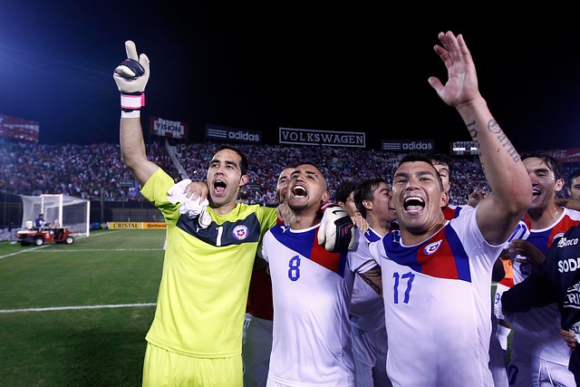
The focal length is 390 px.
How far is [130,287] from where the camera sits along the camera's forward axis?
366 inches

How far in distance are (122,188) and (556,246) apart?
3871 centimetres

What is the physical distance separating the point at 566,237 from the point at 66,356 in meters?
5.74

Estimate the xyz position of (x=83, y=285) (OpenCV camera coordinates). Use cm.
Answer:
(-502, 223, 959)

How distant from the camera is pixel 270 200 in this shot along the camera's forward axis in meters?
38.1

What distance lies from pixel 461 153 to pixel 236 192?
51.1 meters

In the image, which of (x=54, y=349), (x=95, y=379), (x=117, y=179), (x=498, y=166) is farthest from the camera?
(x=117, y=179)

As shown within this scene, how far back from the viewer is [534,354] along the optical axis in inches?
128

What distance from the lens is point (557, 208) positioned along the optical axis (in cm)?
371

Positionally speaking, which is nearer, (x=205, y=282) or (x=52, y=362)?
(x=205, y=282)

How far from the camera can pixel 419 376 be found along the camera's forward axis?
2.22 metres

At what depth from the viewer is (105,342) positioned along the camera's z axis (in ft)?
18.8

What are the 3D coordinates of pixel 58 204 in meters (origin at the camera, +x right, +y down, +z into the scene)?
(-13.55, 0.64, 23.05)

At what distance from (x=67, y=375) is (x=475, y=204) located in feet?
16.6

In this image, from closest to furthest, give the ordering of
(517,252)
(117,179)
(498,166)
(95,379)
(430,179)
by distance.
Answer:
(498,166)
(430,179)
(517,252)
(95,379)
(117,179)

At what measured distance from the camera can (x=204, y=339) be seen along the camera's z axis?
2768mm

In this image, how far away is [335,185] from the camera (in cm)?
4181

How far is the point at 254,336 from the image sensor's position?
3713mm

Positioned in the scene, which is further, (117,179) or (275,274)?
(117,179)

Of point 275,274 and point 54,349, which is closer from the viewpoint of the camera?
point 275,274

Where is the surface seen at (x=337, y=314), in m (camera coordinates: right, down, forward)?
(0.33, 0.83, 2.70)

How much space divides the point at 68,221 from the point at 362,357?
2694 cm

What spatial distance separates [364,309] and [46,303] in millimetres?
7093
